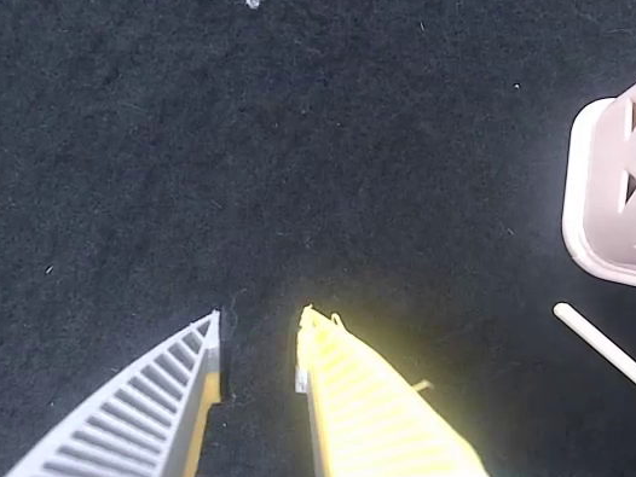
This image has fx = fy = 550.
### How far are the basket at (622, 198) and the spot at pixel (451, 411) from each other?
About 3.5 in, straight-line.

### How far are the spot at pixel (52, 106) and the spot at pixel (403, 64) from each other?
About 5.1 in, straight-line.

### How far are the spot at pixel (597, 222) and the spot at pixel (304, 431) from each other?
About 4.8 in, straight-line.

